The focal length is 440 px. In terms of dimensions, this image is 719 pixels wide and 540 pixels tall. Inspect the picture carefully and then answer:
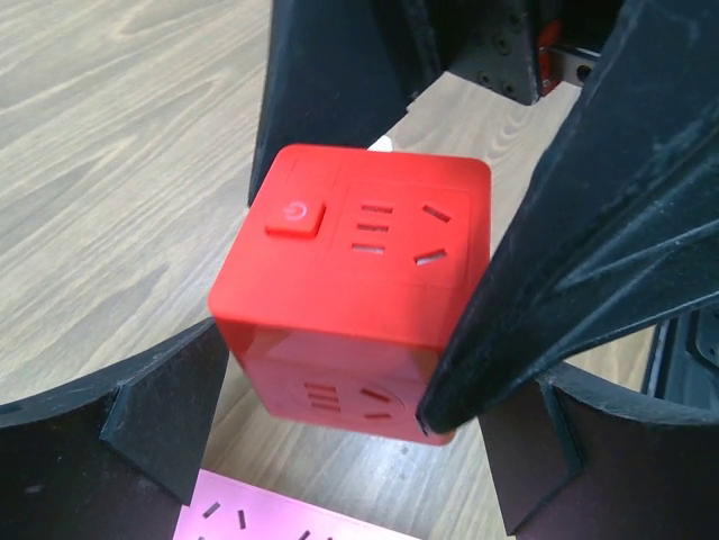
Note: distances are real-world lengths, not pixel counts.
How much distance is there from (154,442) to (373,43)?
0.394ft

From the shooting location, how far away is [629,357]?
33.4cm

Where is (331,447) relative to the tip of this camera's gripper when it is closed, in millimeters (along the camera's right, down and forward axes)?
(-11, 78, 92)

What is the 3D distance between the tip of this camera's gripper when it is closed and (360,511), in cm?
13.6

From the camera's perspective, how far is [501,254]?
2.68 inches

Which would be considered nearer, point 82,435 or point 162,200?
point 82,435

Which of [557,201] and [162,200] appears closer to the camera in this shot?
[557,201]

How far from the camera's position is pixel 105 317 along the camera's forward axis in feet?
0.769

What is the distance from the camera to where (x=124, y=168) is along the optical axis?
275 millimetres

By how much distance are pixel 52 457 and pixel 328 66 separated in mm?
110

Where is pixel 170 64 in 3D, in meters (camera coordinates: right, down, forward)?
(-0.142, -0.156, 0.320)

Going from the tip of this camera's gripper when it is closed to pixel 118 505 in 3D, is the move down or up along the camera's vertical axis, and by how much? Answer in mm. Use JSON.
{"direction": "down", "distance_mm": 28}

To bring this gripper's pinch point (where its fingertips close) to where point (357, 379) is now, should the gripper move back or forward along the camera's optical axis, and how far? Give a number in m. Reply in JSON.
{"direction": "back", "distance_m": 0.049}

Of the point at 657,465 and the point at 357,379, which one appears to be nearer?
the point at 657,465

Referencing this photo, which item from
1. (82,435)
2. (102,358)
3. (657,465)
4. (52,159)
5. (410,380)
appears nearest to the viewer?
(657,465)

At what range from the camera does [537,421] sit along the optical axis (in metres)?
0.087

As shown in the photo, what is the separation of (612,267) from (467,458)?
21.9cm

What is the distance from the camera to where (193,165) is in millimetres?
290

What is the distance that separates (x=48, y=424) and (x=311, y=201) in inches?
2.65

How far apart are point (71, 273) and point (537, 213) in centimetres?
25.5

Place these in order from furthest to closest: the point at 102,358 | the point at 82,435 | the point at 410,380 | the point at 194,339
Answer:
the point at 102,358, the point at 194,339, the point at 410,380, the point at 82,435

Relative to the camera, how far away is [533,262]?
0.209 ft

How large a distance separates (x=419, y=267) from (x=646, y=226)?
4.3 centimetres

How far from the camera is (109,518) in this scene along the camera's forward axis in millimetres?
82

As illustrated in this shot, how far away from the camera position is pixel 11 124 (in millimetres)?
264

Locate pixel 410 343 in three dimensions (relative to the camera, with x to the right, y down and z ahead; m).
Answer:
(0.009, 0.013, 0.086)

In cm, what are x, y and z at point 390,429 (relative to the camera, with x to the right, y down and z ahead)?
(0.7, 4.1, 11.8)
